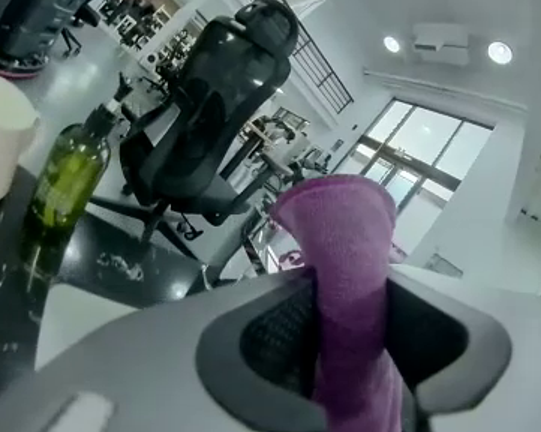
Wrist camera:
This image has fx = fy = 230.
Which is nearer to us in this shot, the spot at (x=520, y=225) or the spot at (x=385, y=45)? the spot at (x=520, y=225)
How far from the camera would you say the spot at (x=442, y=237) is? A rough figure will do. 11 feet
So how far away from us is the spot at (x=361, y=98) in this picture? A rough figure will do. 19 feet
The spot at (x=301, y=224) nearer to the lens than the spot at (x=242, y=30)? Yes or no? yes
